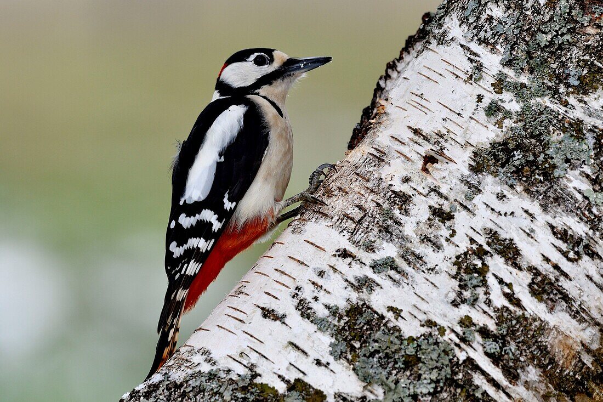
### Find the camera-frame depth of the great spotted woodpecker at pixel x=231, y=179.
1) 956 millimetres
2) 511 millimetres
2)

